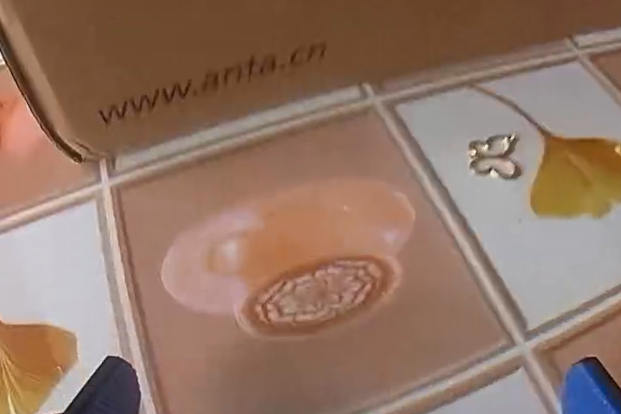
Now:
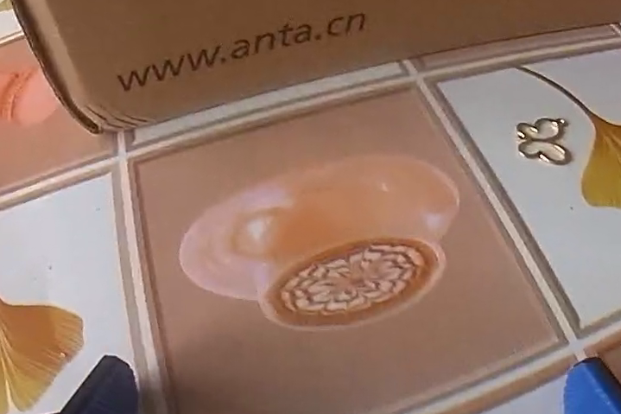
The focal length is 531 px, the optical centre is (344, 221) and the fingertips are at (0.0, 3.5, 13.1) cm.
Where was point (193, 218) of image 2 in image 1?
[173, 240]
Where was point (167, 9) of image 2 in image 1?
[142, 48]
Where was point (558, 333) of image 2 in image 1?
[507, 335]
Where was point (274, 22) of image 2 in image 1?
[240, 55]
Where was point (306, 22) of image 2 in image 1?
[270, 55]
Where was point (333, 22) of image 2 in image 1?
[296, 52]
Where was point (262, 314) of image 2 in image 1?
[238, 326]
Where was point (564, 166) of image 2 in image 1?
[513, 180]
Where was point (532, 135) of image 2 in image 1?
[483, 152]
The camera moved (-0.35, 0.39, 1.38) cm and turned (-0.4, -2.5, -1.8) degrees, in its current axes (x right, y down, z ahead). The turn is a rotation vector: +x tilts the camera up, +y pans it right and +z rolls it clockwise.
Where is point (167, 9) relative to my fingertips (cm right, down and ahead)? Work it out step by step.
In image 1: (142, 48)
Lens distortion: too large to triangulate
Depth ≈ 12.5 cm
Right of the camera ≈ -4.6 cm
Down from the camera ≈ -5.5 cm
Offset = (right, down, depth) − fingertips = (-4.6, -5.5, 12.5) − (0.0, 3.5, 13.1) = (-4.6, -9.0, -0.6) cm
Between the fingers? no
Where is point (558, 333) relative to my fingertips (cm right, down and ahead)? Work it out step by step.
In image 1: (507, 335)
Lens distortion: too large to triangulate
Depth ≈ 11.9 cm
Right of the camera ≈ 5.2 cm
Down from the camera ≈ 2.7 cm
Offset = (right, down, depth) − fingertips = (5.2, 2.7, 11.9) − (0.0, 3.5, 13.1) = (5.2, -0.8, -1.2) cm
Between the fingers? no
